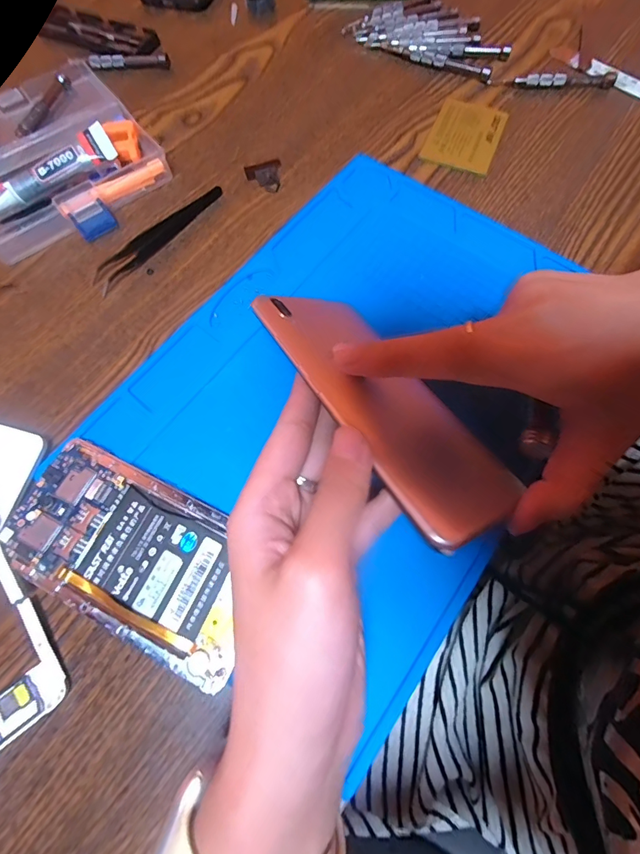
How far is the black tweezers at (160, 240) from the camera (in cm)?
29.7
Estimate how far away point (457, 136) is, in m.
0.324
